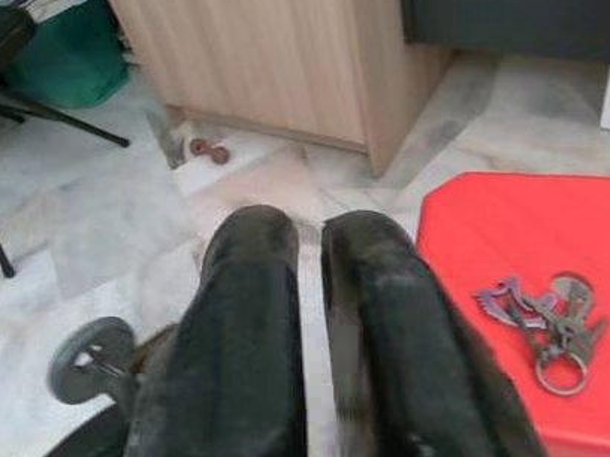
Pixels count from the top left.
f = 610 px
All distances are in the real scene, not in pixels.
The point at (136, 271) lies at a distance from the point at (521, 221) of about 84.1 cm.
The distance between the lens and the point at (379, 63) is 107.4 cm.
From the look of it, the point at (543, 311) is 49.3 cm from the camera.
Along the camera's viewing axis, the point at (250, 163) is 133.6 cm out.
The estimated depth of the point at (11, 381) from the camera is 110.3 cm.
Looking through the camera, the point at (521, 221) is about 56.4 cm away.
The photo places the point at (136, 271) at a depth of 120.2 cm.
